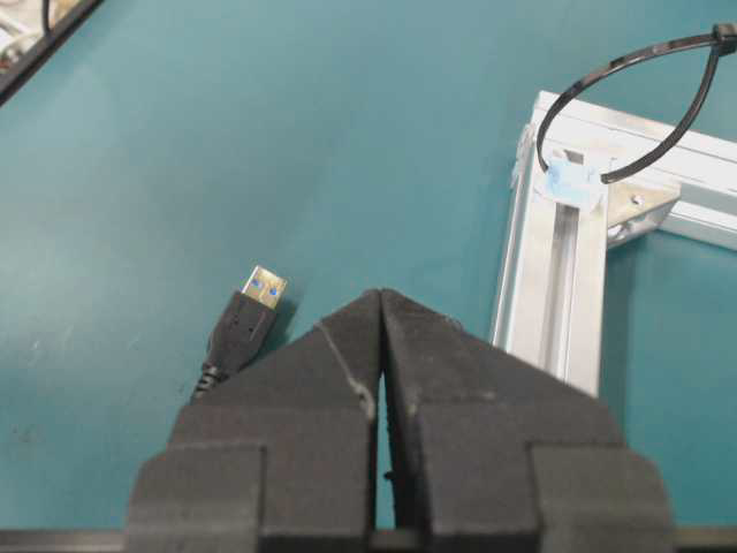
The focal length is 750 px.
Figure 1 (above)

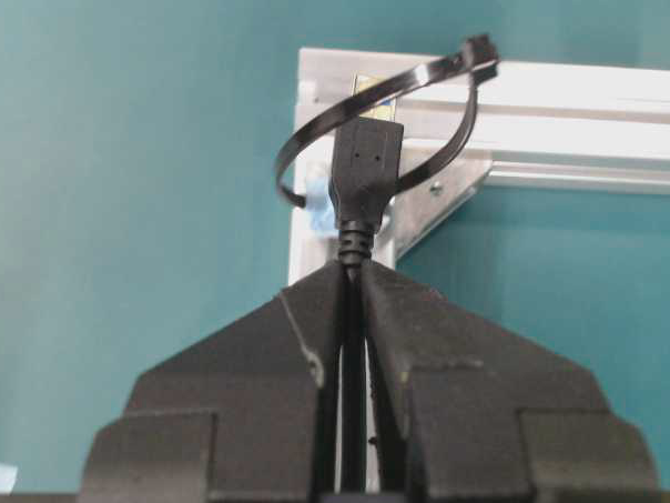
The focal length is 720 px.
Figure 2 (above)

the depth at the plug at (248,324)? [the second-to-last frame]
It's roughly 0.237 m from the lens.
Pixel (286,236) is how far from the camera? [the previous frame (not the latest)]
The camera is 0.269 m from pixel (286,236).
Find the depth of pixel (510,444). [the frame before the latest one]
I'd estimate 0.074 m.
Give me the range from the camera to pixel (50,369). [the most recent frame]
Its depth is about 0.208 m.
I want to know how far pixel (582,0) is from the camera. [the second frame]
Approximately 0.252 m.
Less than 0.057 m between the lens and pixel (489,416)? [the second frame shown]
nope
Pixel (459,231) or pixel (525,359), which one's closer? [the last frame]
The nearer one is pixel (525,359).
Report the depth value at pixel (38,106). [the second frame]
It's 0.232 m away.
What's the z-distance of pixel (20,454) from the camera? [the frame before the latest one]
About 0.210 m.
